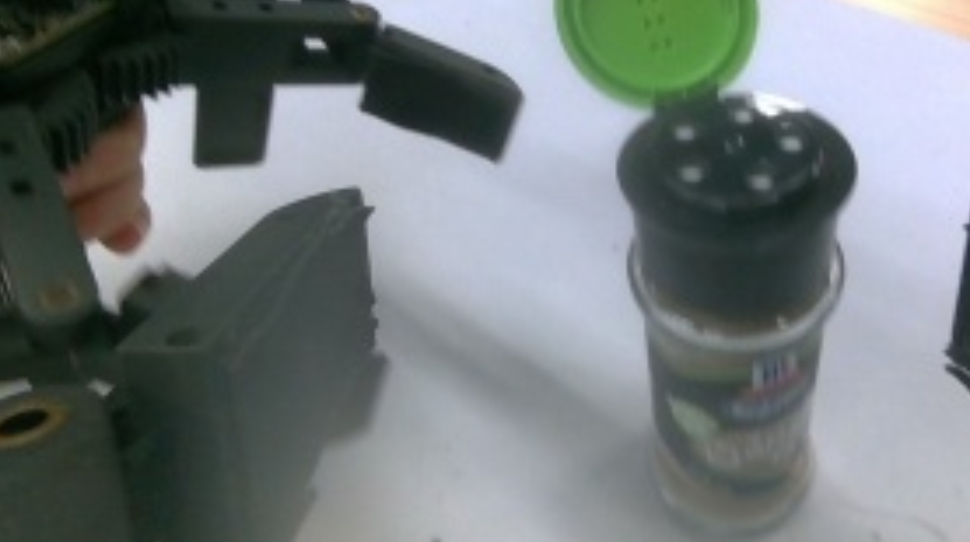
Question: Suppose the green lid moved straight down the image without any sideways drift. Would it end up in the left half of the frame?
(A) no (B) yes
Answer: A

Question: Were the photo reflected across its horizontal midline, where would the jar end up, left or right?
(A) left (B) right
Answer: B

